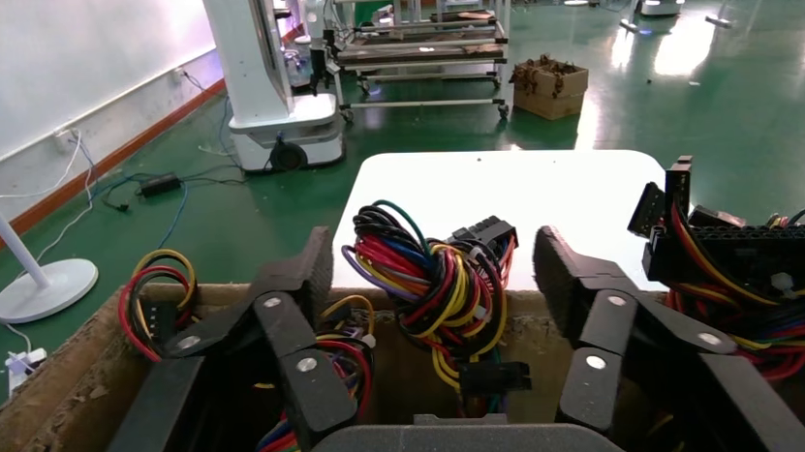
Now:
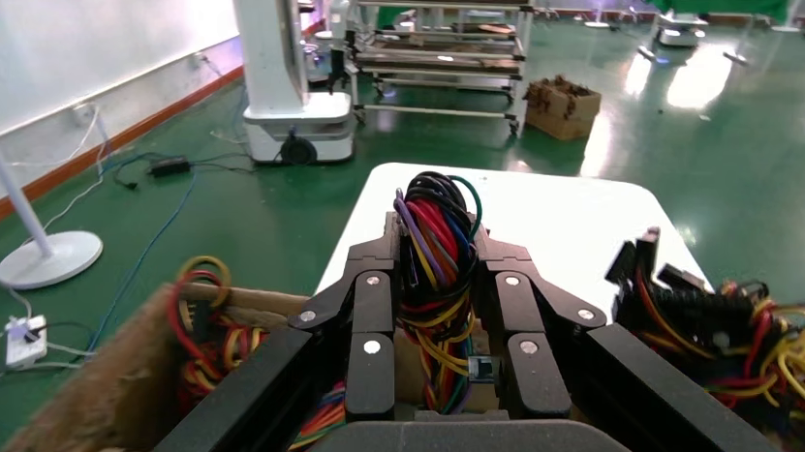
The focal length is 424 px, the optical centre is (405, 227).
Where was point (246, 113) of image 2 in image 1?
[231, 123]
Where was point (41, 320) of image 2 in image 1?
[41, 353]
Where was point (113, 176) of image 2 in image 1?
[103, 200]
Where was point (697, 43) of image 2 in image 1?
[679, 10]
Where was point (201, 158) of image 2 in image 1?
[191, 173]
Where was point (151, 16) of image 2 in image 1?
[126, 36]
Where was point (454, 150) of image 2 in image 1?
[445, 140]
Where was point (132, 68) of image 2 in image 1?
[112, 89]
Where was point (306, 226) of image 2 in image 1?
[303, 231]
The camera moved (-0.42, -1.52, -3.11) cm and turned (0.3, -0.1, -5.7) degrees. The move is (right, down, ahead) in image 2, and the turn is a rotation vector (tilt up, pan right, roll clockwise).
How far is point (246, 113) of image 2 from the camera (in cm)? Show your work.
Same point in image 1: (231, 123)
Lens distortion: small
Without the rotation = (231, 123) rotated by (-0.3, 0.1, 5.7) degrees = (243, 109)
Disparity in y = 109 - 113 = -4 px, too small to triangulate
Estimated depth: about 233.5 cm
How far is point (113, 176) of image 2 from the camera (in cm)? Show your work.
Same point in image 1: (103, 200)
Lens distortion: small
Without the rotation = (103, 200) rotated by (-0.3, 0.1, 5.7) degrees = (108, 172)
Disparity in x = 108 - 113 = -5 px, too small to triangulate
Estimated depth: about 242.3 cm
